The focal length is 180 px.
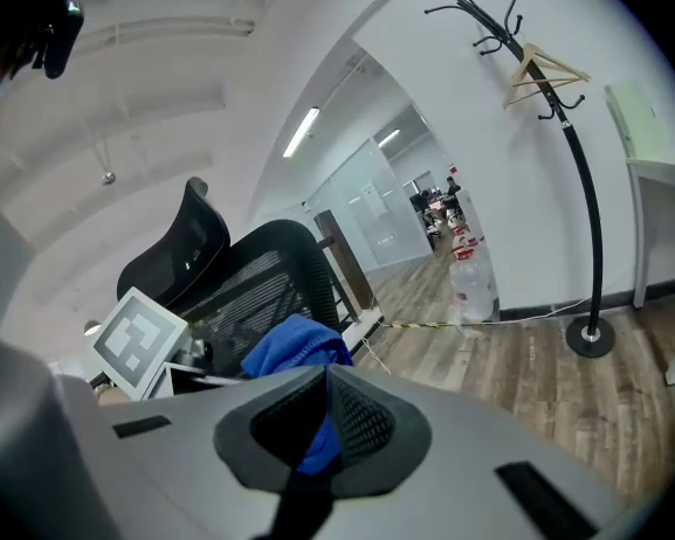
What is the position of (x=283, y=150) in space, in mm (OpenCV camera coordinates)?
(-579, -1339, 1723)

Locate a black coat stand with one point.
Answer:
[587, 187]

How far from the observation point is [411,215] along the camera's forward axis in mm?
2988

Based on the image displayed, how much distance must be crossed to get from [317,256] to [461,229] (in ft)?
6.402

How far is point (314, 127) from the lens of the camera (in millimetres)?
2672

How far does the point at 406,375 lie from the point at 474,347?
0.465 metres

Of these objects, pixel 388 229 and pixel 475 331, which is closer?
pixel 475 331

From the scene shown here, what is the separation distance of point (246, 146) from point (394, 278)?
112.56 inches

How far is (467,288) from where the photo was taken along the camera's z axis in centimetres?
105.3

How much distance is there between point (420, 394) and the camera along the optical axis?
64mm

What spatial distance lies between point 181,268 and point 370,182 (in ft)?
11.459

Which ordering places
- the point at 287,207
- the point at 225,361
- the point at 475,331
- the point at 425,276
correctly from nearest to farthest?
the point at 225,361
the point at 475,331
the point at 425,276
the point at 287,207

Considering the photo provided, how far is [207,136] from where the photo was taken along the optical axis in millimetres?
2157

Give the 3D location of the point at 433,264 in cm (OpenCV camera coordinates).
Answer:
(144.4, -9.0, 251.5)

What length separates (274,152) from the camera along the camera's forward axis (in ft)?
5.472

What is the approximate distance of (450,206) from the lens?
4488 millimetres

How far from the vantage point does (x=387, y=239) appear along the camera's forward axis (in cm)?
352.4

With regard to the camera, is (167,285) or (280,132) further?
(280,132)
